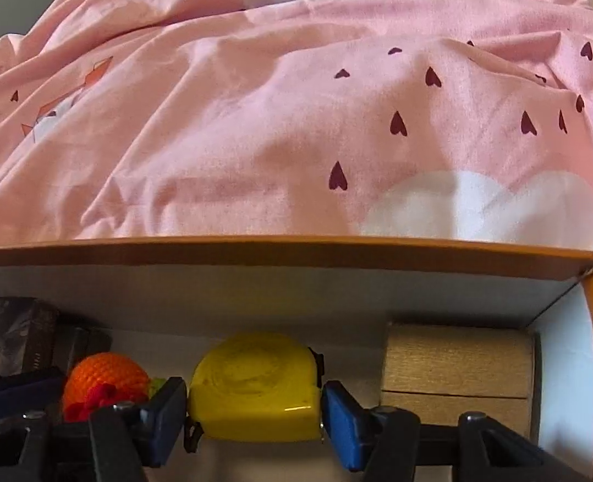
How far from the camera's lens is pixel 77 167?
26.5 cm

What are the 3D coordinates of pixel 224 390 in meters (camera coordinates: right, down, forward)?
(-0.025, 0.052, 0.135)

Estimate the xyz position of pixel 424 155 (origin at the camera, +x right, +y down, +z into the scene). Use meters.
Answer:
(0.069, -0.047, 0.213)

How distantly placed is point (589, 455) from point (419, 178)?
159 millimetres

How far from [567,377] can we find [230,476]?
159mm

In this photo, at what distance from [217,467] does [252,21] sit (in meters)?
0.38

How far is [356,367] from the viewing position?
0.20 metres

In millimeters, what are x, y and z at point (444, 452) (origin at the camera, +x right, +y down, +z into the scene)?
(35, 47, 82)

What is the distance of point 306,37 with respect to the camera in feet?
1.06

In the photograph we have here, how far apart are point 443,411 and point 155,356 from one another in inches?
6.12

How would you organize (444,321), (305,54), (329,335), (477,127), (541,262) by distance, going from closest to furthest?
(541,262)
(444,321)
(329,335)
(477,127)
(305,54)

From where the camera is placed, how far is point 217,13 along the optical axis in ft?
1.27

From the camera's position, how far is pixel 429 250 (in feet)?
0.34

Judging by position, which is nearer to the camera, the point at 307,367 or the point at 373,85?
the point at 307,367

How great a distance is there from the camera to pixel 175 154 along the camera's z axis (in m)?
0.24

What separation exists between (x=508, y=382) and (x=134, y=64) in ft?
1.12

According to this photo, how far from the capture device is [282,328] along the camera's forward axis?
179 mm

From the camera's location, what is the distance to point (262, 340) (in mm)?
152

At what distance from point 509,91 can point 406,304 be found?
15.6 centimetres

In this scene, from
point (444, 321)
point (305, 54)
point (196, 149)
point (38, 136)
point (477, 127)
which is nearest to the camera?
point (444, 321)

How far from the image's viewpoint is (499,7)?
0.852 ft

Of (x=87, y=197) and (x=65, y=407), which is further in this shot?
(x=87, y=197)

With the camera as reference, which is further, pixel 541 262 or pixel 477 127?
pixel 477 127
